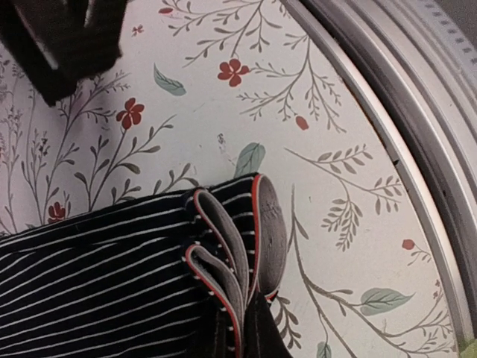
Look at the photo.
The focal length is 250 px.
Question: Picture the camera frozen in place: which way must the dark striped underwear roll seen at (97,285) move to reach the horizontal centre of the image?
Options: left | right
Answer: right

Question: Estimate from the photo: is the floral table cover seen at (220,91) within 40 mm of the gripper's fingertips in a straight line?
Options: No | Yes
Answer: No

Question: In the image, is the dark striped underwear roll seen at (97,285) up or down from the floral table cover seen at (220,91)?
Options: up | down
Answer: down

